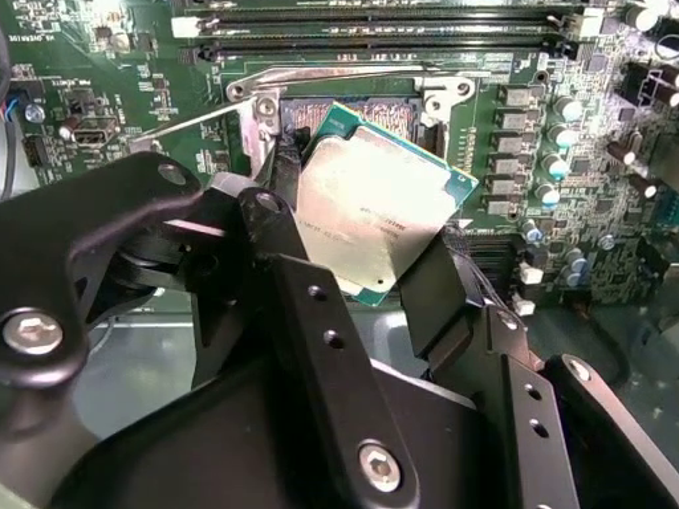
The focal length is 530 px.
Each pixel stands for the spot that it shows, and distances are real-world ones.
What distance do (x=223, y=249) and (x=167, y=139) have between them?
134mm

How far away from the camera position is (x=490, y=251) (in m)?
0.264

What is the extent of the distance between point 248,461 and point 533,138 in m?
0.207

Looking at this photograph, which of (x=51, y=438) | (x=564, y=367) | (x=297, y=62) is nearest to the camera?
(x=51, y=438)

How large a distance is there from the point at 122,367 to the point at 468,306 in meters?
0.189

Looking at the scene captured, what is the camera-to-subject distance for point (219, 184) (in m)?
0.121

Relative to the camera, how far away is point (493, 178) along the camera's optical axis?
0.239 meters

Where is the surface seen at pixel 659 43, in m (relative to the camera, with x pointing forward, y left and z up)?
(0.209, -0.128, 0.085)

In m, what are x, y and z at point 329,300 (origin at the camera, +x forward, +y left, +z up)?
(0.089, 0.002, -0.008)

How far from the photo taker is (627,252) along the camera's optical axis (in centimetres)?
26.8

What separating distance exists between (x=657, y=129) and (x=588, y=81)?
4.2 centimetres

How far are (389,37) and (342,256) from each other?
103 millimetres

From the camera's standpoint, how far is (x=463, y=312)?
0.127 metres

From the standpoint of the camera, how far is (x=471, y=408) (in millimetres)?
93

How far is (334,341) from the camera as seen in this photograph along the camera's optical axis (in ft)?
0.270

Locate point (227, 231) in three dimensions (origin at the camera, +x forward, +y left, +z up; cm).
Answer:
(11.1, 2.4, 0.5)

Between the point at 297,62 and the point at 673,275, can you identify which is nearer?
the point at 297,62

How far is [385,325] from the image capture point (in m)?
0.278

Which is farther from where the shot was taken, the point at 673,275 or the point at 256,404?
the point at 673,275

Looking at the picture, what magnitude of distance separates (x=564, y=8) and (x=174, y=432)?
0.675ft

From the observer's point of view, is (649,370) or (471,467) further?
(649,370)

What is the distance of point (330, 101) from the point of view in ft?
0.710

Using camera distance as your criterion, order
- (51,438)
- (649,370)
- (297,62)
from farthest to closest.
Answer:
1. (649,370)
2. (297,62)
3. (51,438)
